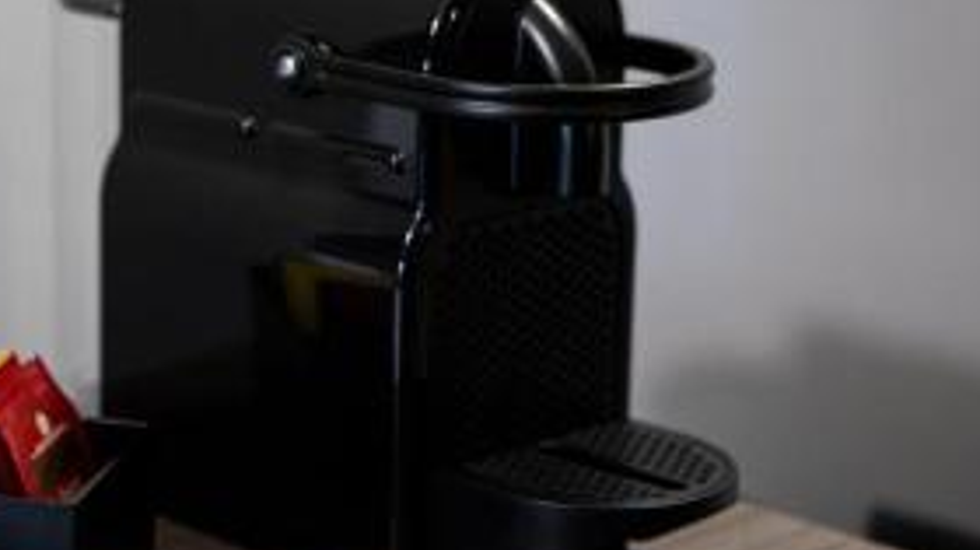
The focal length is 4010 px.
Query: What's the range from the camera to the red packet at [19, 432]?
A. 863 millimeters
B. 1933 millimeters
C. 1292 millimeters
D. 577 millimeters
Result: C
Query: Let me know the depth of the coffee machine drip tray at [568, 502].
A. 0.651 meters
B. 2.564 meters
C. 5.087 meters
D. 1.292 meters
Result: D
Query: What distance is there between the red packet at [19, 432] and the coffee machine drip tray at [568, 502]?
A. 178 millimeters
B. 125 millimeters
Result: A
